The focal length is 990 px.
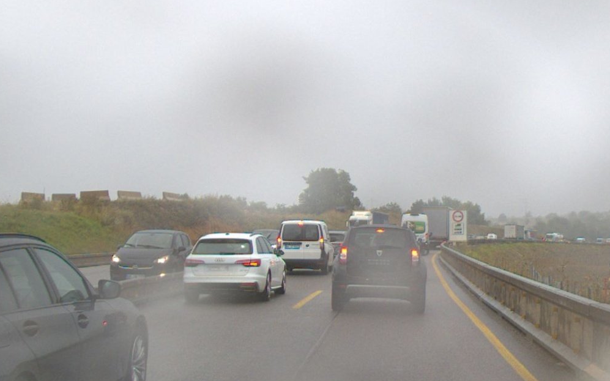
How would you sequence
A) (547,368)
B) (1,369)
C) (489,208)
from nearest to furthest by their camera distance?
(1,369) < (547,368) < (489,208)

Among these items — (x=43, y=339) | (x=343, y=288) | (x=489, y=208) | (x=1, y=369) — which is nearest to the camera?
(x=1, y=369)

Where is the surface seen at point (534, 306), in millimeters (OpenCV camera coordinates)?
(3485, 1679, 14741)

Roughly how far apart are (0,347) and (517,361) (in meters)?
7.60

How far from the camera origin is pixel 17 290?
6.23 meters

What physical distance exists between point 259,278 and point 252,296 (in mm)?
372

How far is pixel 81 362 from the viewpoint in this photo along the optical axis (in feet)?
22.7

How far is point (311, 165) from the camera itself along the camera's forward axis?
18.1m

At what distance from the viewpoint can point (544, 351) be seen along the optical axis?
13403 mm

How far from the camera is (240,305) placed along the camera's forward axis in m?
20.2

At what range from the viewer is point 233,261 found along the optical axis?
2026 centimetres

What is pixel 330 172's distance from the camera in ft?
59.6

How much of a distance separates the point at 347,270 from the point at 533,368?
6.13 m

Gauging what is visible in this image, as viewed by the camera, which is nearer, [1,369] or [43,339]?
[1,369]

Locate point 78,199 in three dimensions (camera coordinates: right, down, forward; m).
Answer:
(-17.19, 0.71, 77.09)

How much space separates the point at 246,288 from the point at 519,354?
8648 millimetres

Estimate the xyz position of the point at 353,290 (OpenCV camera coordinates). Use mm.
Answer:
(895, 1750, 17995)

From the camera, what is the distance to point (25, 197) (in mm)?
72303

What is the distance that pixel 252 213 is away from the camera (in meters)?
20.3

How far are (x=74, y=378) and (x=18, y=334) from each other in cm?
96

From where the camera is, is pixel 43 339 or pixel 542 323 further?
pixel 542 323

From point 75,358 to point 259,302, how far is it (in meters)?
13.9
